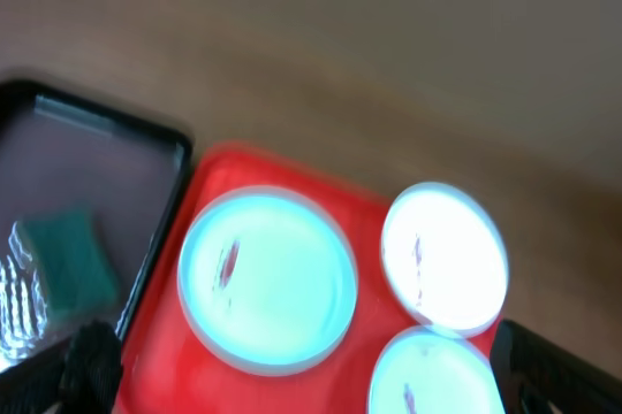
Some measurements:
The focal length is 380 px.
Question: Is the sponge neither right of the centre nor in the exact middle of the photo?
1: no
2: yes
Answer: 2

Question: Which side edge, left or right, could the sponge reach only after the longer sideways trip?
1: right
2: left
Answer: 1

